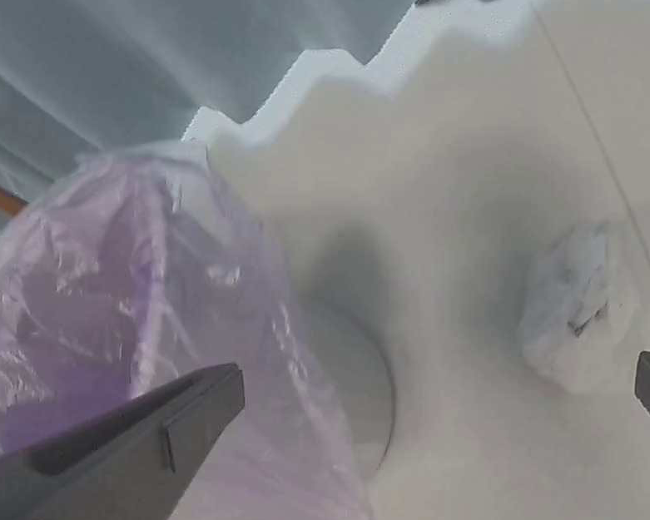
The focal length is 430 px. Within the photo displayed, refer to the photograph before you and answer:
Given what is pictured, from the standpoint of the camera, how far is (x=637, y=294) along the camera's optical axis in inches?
9.92

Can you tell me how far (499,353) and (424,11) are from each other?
45.3 centimetres

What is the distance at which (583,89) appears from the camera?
0.338 meters

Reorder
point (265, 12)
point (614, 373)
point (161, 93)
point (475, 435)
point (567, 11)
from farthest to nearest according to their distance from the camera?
point (161, 93)
point (265, 12)
point (567, 11)
point (475, 435)
point (614, 373)

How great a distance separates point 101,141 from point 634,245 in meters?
0.663

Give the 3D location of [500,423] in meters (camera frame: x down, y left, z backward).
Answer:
(0.124, -0.121, -0.298)

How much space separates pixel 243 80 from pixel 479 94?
32.0 centimetres

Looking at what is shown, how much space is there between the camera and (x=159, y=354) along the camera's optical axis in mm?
165

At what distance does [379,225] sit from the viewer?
42.7 cm

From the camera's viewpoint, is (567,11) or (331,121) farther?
(331,121)

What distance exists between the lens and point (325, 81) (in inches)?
22.47

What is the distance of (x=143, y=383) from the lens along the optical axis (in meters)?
0.163

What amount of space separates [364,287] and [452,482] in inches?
7.28

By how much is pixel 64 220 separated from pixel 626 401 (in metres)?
0.376

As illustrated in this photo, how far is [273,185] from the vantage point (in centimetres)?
54.7

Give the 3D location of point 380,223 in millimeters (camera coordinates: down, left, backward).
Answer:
(-36, -54, -428)

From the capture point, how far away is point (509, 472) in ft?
0.927

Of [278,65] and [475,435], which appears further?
[278,65]

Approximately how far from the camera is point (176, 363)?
0.567 ft

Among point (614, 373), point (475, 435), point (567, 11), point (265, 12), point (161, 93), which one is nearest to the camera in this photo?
point (614, 373)

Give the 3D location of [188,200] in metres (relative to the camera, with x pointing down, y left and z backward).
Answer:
(-0.026, 0.066, -0.209)

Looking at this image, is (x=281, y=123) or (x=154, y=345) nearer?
(x=154, y=345)

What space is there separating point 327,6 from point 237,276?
352 millimetres
